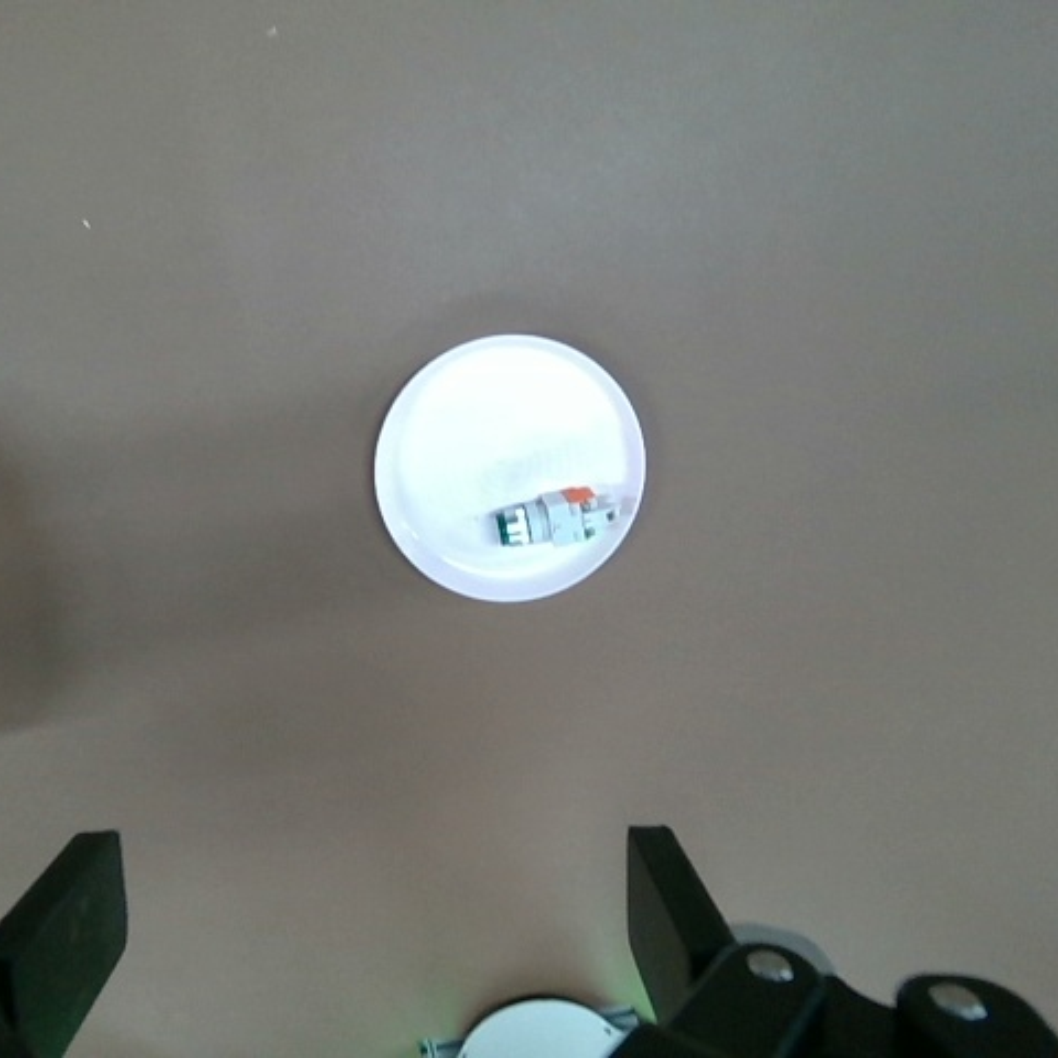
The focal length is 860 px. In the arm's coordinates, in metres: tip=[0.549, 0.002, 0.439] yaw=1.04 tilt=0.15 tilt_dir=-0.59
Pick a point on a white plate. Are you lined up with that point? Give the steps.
White plate: at (512, 417)
Going straight down, the gripper lands at: (415, 453)
Gap right in the image ~ 0.067 m
Gap up in the image ~ 0.023 m
Image right, in the arm's axes = (cos(yaw), sin(yaw)) = (cos(1.04), sin(1.04)) = (0.506, 0.862)
Image up, in the arm's axes = (-sin(yaw), cos(yaw)) = (-0.862, 0.506)
Move = gap right * image right + gap up * image up = 0.067 * (0.506, 0.862) + 0.023 * (-0.862, 0.506) = (0.014, 0.069) m
New position = tip + move = (0.549, 0.002) + (0.014, 0.069) = (0.563, 0.071) m
Length of the move = sqrt(0.014**2 + 0.069**2) = 0.070 m
Lined up (within 0.02 m)? 0.070 >= 0.02, so no
